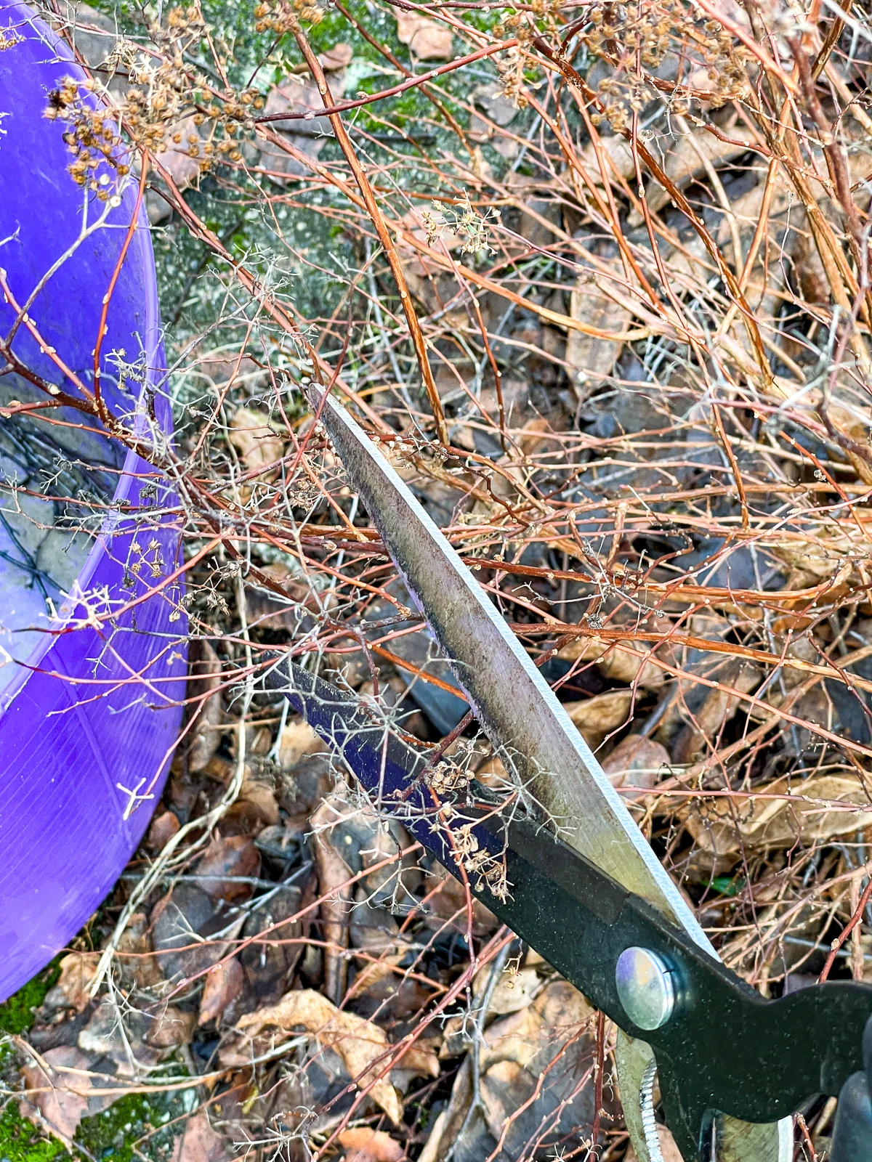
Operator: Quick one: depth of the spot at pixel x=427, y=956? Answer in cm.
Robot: It's 35.5 cm away.
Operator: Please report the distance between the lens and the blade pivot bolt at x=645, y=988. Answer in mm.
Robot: 243 mm from the camera.
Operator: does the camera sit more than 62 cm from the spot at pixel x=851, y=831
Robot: no
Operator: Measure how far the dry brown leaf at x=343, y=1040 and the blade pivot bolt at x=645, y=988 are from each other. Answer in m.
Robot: ~0.123 m
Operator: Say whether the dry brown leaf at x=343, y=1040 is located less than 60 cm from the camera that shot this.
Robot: yes
